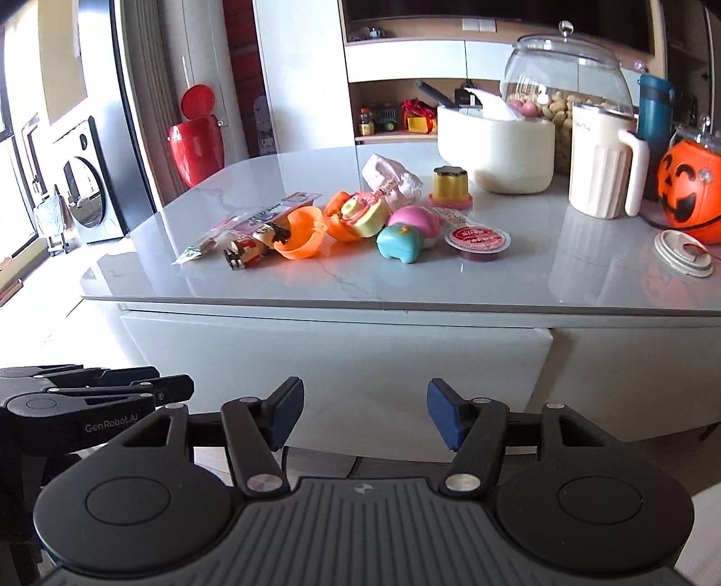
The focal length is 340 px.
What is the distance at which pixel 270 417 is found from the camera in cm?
9.4

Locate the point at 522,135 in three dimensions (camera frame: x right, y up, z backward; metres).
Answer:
(0.191, 0.211, -0.336)

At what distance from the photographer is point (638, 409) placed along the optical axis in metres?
0.280

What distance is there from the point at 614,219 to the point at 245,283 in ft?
1.442

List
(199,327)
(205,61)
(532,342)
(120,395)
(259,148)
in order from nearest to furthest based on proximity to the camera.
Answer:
(120,395) < (532,342) < (199,327) < (205,61) < (259,148)

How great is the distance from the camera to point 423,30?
1.165 meters

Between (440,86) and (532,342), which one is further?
(440,86)

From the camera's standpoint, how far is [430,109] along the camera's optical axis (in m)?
1.407

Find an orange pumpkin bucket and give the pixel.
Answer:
(690, 189)

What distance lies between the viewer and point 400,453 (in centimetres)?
38.0

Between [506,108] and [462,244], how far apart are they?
22.3 cm

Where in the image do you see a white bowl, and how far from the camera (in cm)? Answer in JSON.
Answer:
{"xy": [495, 148], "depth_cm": 36.0}

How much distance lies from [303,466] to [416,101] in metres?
1.599

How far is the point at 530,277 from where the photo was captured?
0.840ft

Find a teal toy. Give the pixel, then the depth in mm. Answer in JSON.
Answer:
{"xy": [399, 243], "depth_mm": 274}

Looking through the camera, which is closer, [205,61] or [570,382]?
[570,382]

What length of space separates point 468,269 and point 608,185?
0.750 feet

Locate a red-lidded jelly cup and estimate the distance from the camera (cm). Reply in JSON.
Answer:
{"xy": [477, 239], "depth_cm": 28.1}

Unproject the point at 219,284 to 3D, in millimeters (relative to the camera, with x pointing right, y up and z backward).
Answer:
(-137, 23, -295)

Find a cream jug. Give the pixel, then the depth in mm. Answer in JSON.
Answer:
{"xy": [604, 171], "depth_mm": 289}

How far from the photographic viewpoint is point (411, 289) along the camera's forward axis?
257 millimetres

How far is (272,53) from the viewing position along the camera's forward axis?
48.38 inches
